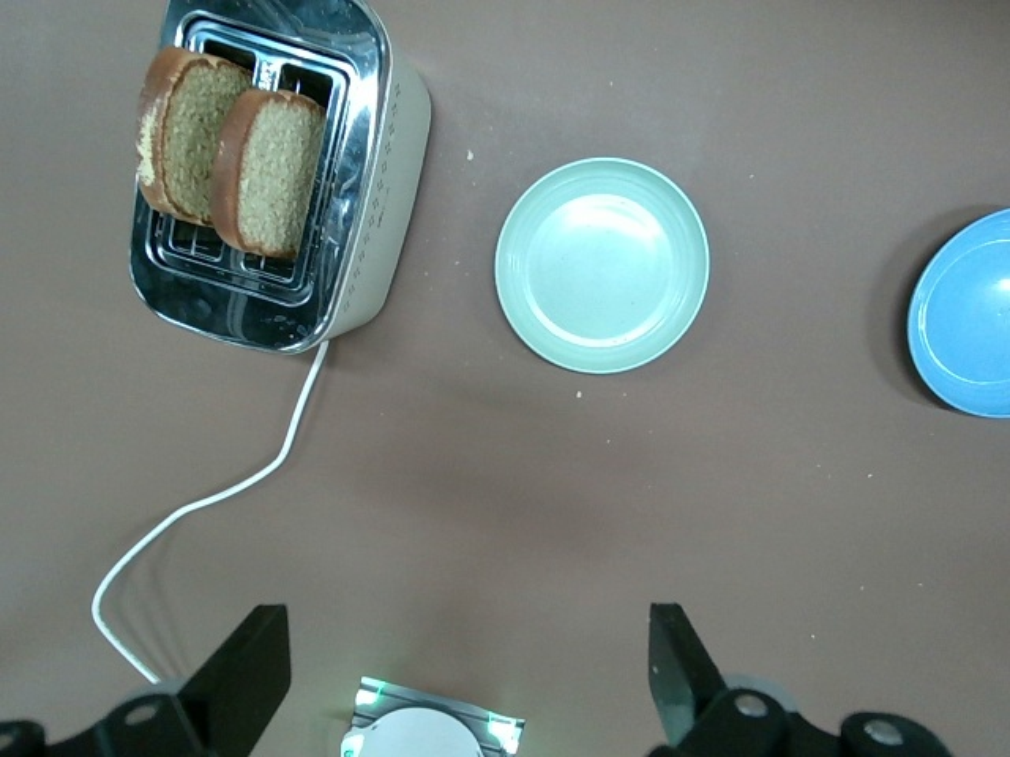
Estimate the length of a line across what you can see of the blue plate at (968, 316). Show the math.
True size: about 16.7 cm
Edge pixels: (957, 234), (957, 409)
Size in pixels = 409 - 234 = 175 px
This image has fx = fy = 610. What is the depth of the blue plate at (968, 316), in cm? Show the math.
Distance = focal length * true size / size in pixels = 610 * 16.7 / 175 = 58.2 cm
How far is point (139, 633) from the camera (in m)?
0.700
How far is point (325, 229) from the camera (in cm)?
41.6
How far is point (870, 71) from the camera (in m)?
0.542
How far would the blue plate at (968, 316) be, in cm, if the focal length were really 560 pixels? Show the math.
Distance = focal length * true size / size in pixels = 560 * 16.7 / 175 = 53.4 cm
